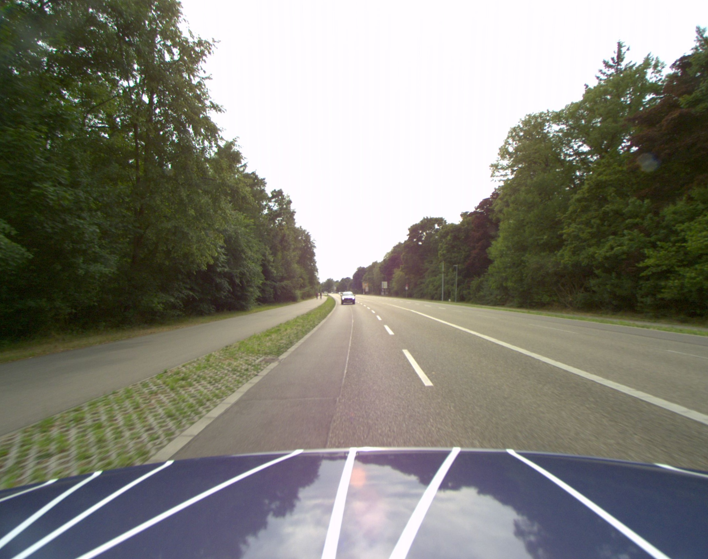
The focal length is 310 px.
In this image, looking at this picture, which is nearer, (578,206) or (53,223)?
(53,223)

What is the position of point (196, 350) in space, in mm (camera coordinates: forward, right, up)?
(8902, -4636, -2103)

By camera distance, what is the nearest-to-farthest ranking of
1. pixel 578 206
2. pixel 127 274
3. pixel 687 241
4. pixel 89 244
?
pixel 89 244 → pixel 127 274 → pixel 687 241 → pixel 578 206

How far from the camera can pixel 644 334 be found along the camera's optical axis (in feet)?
32.5

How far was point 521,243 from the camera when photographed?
86.4 ft

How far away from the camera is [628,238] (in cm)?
1585

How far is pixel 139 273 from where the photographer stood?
1566 centimetres

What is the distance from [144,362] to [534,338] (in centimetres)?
1096

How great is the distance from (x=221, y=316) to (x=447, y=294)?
1599 inches

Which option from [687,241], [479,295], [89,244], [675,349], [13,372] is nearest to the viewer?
[13,372]

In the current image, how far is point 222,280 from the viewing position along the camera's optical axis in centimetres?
2021

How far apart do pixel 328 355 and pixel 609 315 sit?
18.7 meters

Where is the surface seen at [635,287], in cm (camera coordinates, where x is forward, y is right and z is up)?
(1707, 1579, -49)

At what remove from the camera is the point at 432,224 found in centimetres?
6829

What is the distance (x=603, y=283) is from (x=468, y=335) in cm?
1401

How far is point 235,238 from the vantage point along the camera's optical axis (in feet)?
72.1

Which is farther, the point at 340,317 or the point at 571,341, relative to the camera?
the point at 340,317

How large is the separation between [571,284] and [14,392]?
94.2ft

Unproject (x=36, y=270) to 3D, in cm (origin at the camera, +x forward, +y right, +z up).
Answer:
(930, -961, 27)

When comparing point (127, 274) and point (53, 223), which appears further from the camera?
point (127, 274)

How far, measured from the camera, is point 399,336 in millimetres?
10412

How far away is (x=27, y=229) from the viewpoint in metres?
8.31

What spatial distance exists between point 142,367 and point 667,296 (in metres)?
20.9
